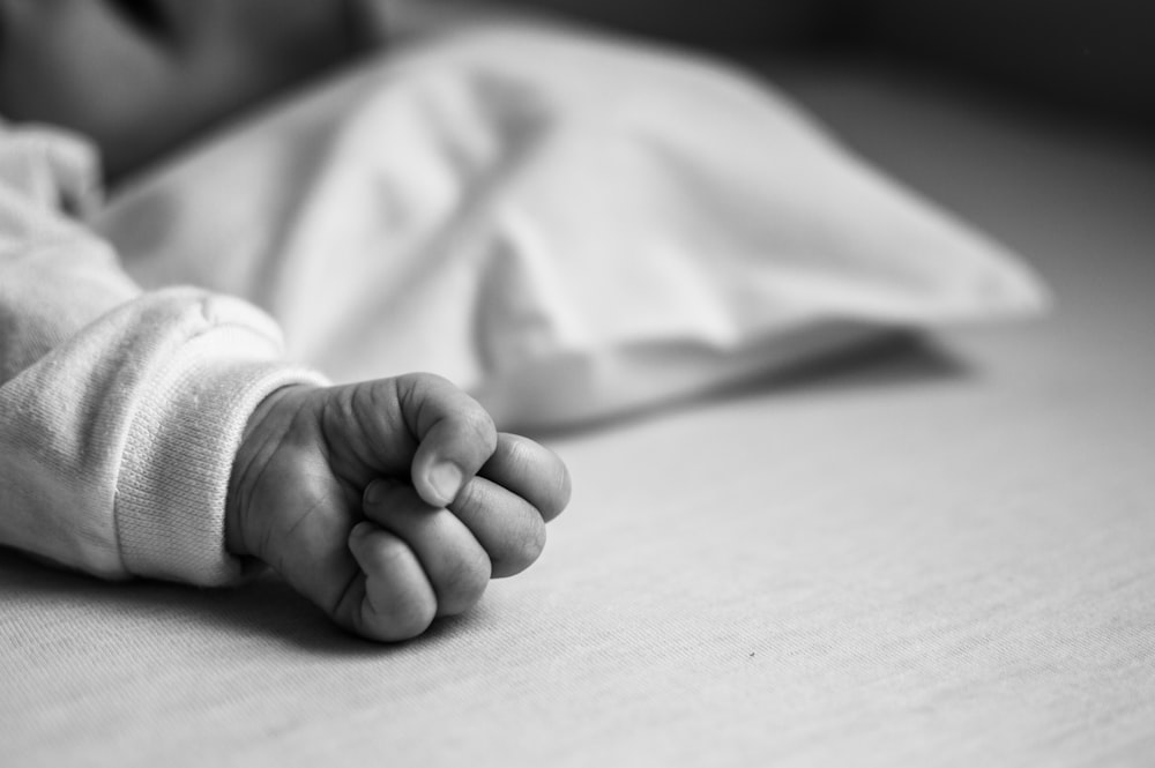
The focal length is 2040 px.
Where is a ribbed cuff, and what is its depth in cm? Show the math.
Pixel: (192, 455)
Opposite edges: (153, 575), (236, 328)
Size in pixels = √((236 − 153)² + (575 − 328)²) = 261 px
True size ≈ 4.9 cm
Depth = focal length × true size ÷ size in pixels = 2040 × 4.9 ÷ 261 = 38.3 cm
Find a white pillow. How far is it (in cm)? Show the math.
Pixel: (554, 226)
Opposite edges: (111, 206), (1040, 289)
Size in pixels = √((1040 − 111)² + (289 − 206)²) = 933 px
True size ≈ 23.1 cm
Depth = focal length × true size ÷ size in pixels = 2040 × 23.1 ÷ 933 = 50.5 cm
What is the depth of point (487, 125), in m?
0.525
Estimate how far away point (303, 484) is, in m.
0.375
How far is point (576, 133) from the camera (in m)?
0.513
